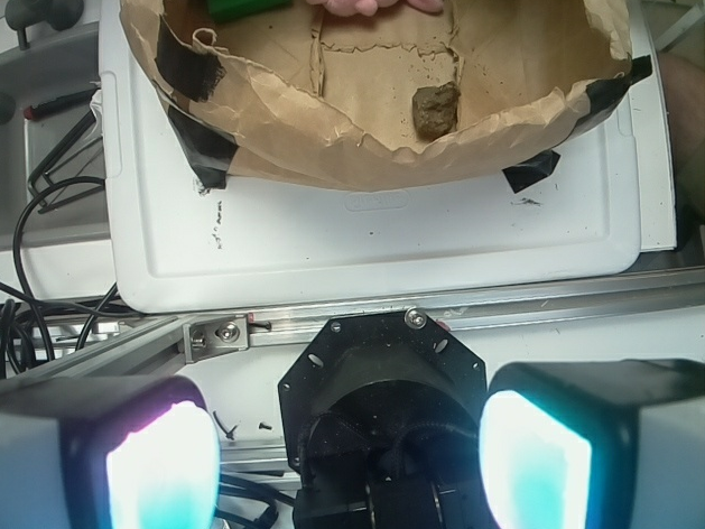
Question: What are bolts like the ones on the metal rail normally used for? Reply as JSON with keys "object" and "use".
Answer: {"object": "bolt", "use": "fastening parts together"}

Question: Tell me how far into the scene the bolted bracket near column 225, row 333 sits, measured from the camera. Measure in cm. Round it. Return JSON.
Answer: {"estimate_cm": 27}

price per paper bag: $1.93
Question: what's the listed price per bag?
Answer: $1.93

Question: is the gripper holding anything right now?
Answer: no, nothing between the fingers

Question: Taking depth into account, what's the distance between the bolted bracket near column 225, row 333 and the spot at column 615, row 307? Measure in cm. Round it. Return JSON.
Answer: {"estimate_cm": 29}

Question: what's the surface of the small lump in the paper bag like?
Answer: rough, brown and rock-like

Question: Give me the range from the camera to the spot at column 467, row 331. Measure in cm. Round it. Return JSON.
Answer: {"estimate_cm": 28}

